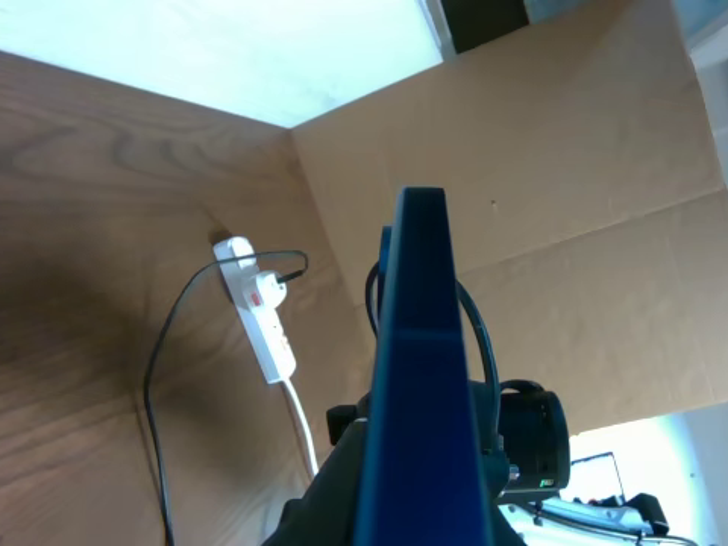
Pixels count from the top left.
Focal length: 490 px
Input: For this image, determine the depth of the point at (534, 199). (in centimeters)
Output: 94.8cm.
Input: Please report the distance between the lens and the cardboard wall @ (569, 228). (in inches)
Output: It's roughly 37.0in from the lens.
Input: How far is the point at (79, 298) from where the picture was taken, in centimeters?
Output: Depth: 46.3cm.
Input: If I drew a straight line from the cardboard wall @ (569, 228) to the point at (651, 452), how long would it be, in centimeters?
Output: Approximately 330.1cm.
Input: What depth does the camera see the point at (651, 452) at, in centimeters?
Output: 340.5cm from the camera.
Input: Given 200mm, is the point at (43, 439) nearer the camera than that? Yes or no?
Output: no
